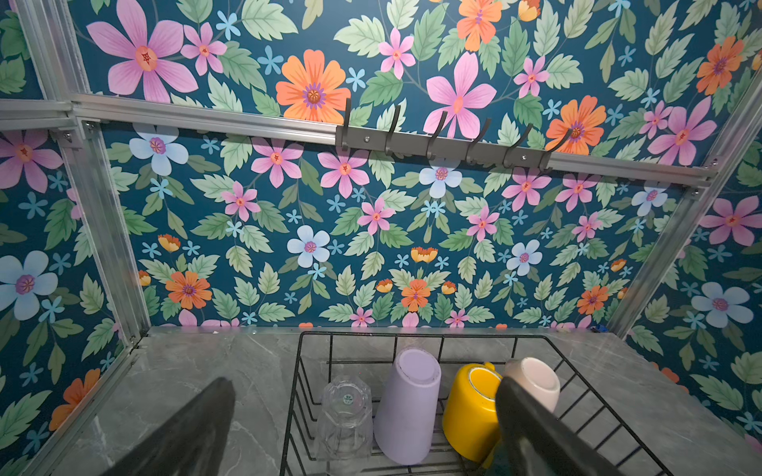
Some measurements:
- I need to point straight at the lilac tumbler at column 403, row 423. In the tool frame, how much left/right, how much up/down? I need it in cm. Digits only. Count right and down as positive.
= 5, 26
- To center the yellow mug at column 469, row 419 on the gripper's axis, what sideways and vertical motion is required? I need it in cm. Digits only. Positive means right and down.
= 14, 27
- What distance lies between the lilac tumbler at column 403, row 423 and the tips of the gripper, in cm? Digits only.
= 31
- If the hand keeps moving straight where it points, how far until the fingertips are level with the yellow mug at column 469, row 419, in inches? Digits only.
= 6
